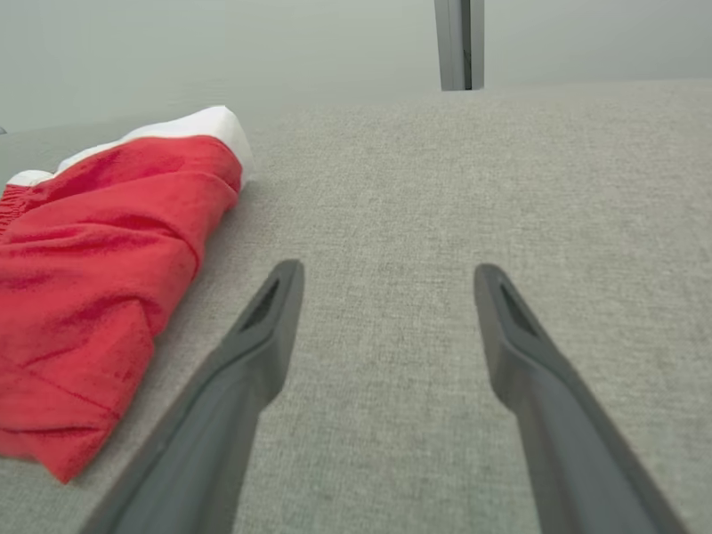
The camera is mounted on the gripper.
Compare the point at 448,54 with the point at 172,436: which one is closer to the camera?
The point at 172,436

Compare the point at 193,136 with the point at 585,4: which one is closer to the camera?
The point at 193,136

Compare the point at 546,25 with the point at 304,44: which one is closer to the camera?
The point at 546,25

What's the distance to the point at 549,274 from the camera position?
6.9 inches

